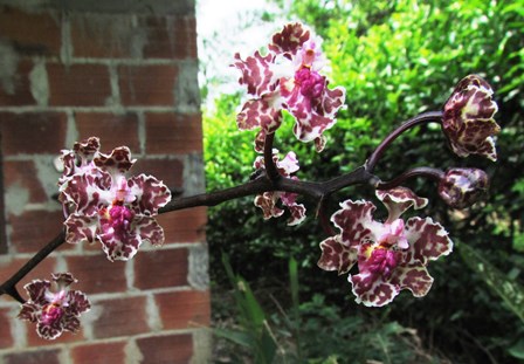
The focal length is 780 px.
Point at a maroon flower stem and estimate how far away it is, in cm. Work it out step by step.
Position in the image: (275, 185)
Edge pixels: (158, 211), (376, 178)
Apparent span = sqrt((376 - 158)^2 + (211 - 178)^2) = 220 px
Physical span ≈ 6.5 cm
Depth = focal length * physical span / apparent span = 780 * 6.5 / 220 = 23.0 cm
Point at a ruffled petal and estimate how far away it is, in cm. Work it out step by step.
Position in the image: (426, 240)
Edge pixels: (406, 224), (447, 254)
Apparent span = sqrt((447 - 406)^2 + (254 - 224)^2) = 51 px
Physical span ≈ 1.5 cm
Depth = focal length * physical span / apparent span = 780 * 1.5 / 51 = 22.9 cm
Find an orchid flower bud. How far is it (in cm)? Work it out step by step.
Position in the image: (471, 118)
Edge pixels: (469, 75), (473, 153)
Apparent span = sqrt((473 - 469)^2 + (153 - 75)^2) = 78 px
Physical span ≈ 2.2 cm
Depth = focal length * physical span / apparent span = 780 * 2.2 / 78 = 22.0 cm
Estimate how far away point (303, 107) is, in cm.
22.3
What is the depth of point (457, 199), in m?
0.21
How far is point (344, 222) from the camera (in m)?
0.23
